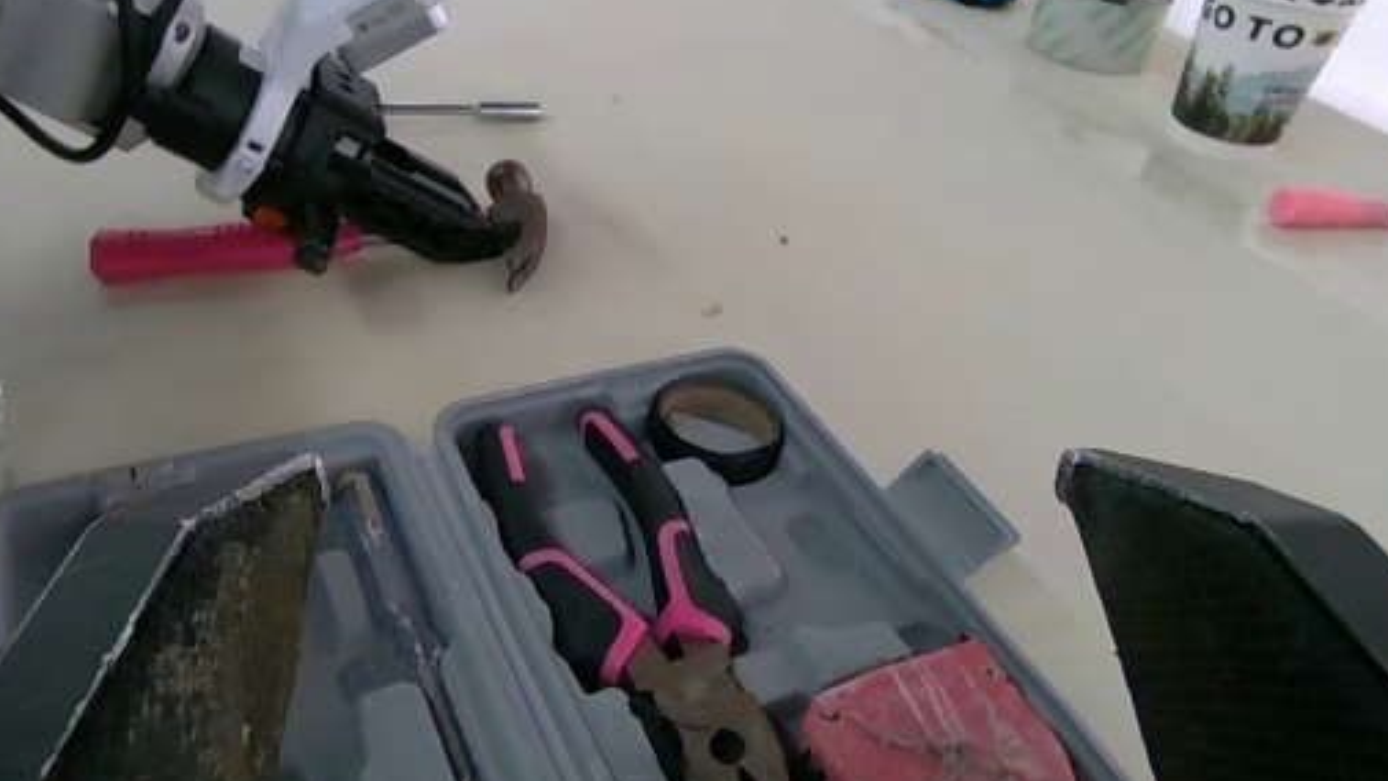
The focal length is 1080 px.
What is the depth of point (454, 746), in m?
0.250
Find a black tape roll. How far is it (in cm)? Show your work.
Position in the image: (715, 397)
Endpoints: (656, 401), (778, 450)
Size in pixels = sqrt((778 - 656)^2 + (450 - 401)^2) = 131 px
Real size: about 4.1 cm
Distance = focal length * real size / size in pixels = 1080 * 4.1 / 131 = 33.8 cm
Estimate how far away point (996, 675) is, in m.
0.265
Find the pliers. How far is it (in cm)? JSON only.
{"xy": [710, 732], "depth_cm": 25.2}
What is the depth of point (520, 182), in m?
0.443
